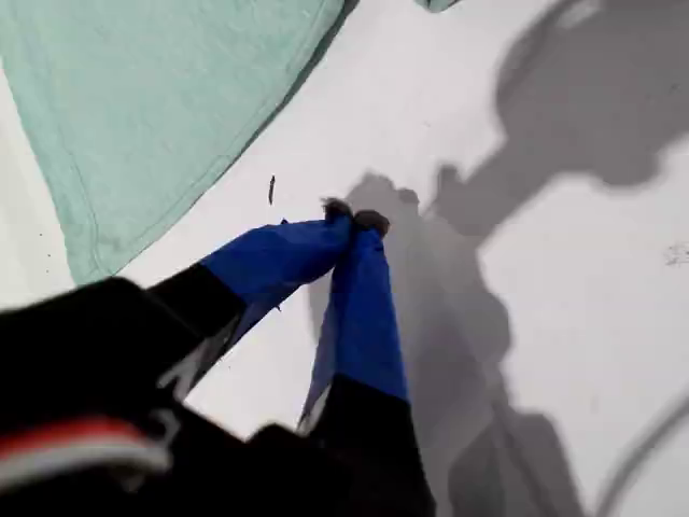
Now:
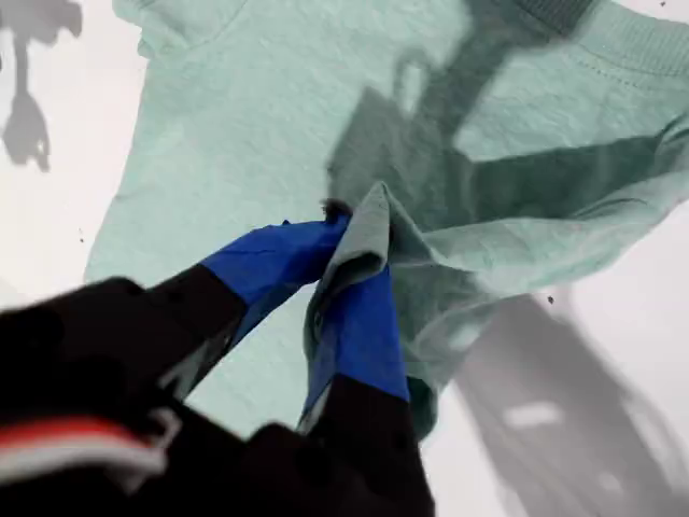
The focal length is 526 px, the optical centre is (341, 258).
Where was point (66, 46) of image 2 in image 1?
out of view
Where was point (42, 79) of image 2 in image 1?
out of view
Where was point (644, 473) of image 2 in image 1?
[521, 103]
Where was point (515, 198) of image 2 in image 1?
out of view
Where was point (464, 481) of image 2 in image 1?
[305, 118]
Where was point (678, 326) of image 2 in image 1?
out of view
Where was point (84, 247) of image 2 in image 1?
out of view
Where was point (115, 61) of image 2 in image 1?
out of view
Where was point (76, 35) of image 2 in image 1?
out of view
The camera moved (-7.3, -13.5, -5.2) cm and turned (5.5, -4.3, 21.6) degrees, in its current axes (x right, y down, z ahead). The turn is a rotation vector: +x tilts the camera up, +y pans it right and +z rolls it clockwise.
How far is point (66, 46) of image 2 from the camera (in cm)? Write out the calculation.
Same point in image 1: out of view, so can't triangulate
Depth ≈ 33.3 cm
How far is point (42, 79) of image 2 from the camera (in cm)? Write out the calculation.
Same point in image 1: out of view, so can't triangulate
Depth ≈ 35.3 cm
